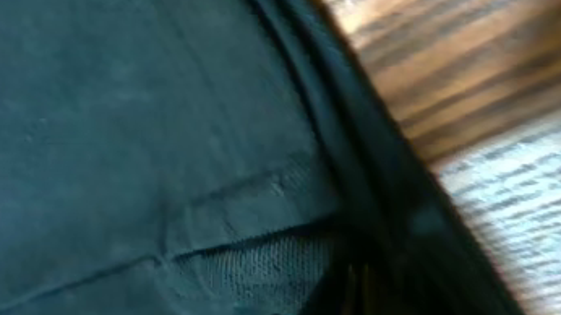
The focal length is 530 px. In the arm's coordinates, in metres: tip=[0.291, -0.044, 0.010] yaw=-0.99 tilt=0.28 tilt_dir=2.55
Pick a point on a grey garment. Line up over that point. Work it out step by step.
Grey garment: pixel (78, 140)
Where the gripper would land: (377, 224)
Error right in the image: about -0.074 m
Error up in the image: about 0.006 m
Image right, in the arm's axes = (cos(yaw), sin(yaw)) = (cos(-0.99), sin(-0.99)) = (0.549, -0.836)
Image up, in the arm's axes = (-sin(yaw), cos(yaw)) = (0.836, 0.549)
Move = error right * image right + error up * image up = -0.074 * (0.549, -0.836) + 0.006 * (0.836, 0.549) = (-0.036, 0.065) m
Target = tip + move = (0.291, -0.044) + (-0.036, 0.065) = (0.255, 0.021) m
Distance to move = sqrt((-0.036)^2 + 0.065^2) = 0.074 m
Already lined up (within 0.02 m)? 0.074 >= 0.02, so no
